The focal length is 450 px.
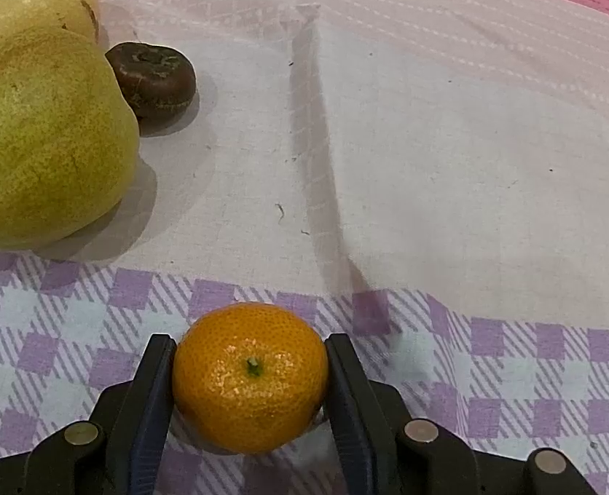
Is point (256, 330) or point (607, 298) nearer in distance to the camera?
point (256, 330)

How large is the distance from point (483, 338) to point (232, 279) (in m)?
0.081

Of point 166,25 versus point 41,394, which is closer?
point 41,394

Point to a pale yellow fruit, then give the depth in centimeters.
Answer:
[31,6], 13.1 centimeters

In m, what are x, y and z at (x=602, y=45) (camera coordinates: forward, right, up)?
(0.222, 0.198, 0.126)

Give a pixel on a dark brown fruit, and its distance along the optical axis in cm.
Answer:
(153, 78), 14.0 cm

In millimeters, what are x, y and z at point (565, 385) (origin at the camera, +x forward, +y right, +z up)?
(128, 89, -46)

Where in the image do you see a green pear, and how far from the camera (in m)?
(35, 137), 0.089 m

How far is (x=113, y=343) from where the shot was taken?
4.76 inches

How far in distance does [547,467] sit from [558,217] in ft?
0.379

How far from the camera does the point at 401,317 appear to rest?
117 mm

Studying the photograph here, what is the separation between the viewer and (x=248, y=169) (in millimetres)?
151

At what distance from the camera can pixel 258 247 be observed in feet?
0.455

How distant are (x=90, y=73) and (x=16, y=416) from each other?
0.331 feet

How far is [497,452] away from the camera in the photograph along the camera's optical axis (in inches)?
4.62

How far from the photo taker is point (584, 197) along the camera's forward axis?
162 mm

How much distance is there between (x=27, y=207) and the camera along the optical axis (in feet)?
0.311

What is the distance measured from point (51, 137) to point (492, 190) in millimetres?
146

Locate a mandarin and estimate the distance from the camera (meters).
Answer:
(250, 377), 0.096 meters

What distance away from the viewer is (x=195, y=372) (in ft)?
0.321
